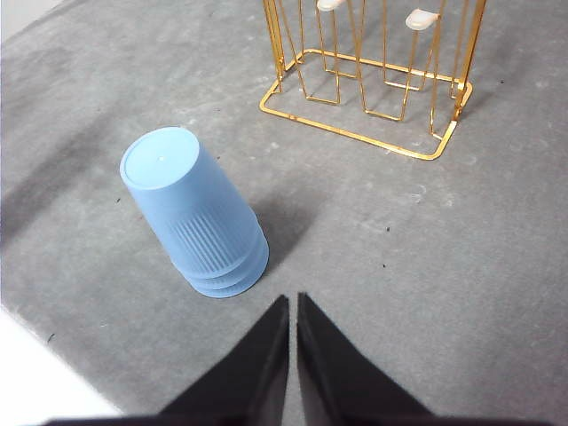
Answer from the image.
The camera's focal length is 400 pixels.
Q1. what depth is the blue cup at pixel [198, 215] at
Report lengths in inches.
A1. The z-distance from the camera to the blue cup at pixel [198, 215] is 11.1 inches.

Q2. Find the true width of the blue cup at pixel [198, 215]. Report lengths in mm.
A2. The true width of the blue cup at pixel [198, 215] is 69 millimetres.

